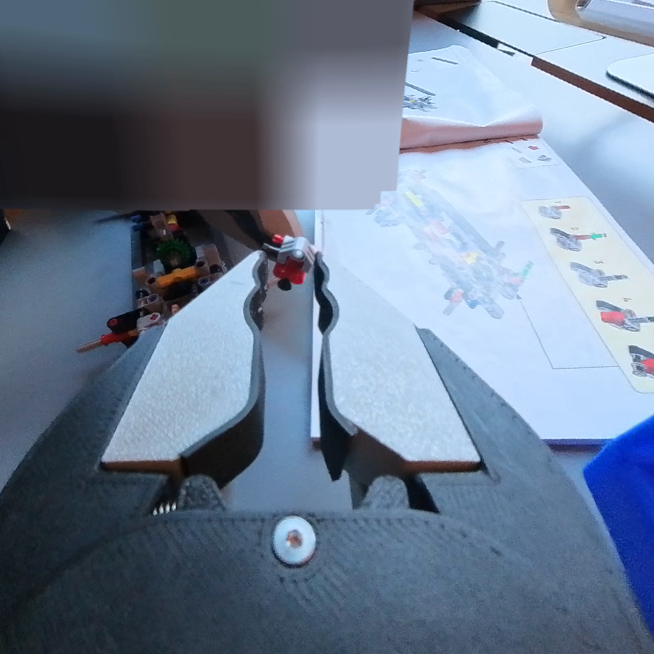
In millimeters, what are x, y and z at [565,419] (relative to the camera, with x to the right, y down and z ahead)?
(103, 39, 177)

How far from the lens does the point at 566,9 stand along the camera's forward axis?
33.2cm

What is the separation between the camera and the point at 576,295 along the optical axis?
0.708ft

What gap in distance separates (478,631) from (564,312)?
20.0 centimetres

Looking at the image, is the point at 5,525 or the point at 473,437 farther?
the point at 473,437

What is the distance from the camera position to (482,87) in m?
0.366

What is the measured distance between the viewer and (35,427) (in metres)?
0.193

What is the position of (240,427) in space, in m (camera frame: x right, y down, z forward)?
(-0.017, 0.018, 0.071)

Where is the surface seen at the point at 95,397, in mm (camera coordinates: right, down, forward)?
(-48, 14, 73)

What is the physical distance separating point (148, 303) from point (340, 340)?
0.158 meters

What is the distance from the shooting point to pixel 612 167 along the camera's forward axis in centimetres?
28.4

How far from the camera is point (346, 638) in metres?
0.046

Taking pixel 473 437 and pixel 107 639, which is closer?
pixel 107 639

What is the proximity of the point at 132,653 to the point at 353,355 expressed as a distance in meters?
0.061

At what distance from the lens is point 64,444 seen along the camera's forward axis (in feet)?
0.210

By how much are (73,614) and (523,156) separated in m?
0.361

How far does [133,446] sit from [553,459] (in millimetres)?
75

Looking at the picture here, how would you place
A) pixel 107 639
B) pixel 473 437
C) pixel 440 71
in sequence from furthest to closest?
pixel 440 71
pixel 473 437
pixel 107 639

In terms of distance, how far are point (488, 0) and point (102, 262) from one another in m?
0.751

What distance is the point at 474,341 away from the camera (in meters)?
0.204

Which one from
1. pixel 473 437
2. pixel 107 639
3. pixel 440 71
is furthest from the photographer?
pixel 440 71

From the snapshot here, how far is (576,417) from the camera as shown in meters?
0.178
